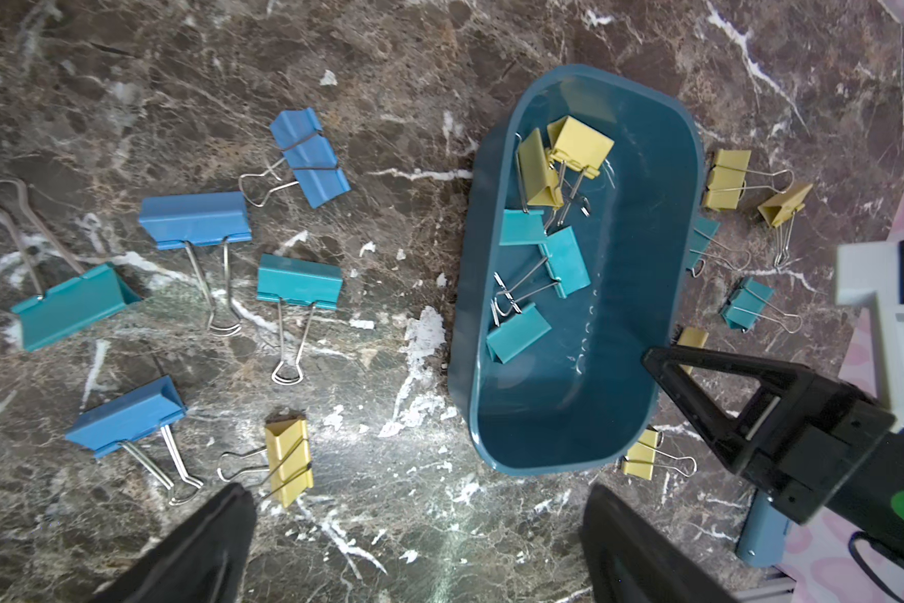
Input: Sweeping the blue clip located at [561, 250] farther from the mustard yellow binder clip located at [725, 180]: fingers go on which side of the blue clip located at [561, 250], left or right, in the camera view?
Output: right
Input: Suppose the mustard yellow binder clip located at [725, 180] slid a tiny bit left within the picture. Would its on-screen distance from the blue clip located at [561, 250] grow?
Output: no
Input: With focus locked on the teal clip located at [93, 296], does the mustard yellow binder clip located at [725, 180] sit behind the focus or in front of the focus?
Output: behind the focus
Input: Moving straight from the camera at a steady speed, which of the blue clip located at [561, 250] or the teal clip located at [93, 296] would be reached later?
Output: the blue clip
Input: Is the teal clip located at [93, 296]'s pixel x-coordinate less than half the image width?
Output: yes
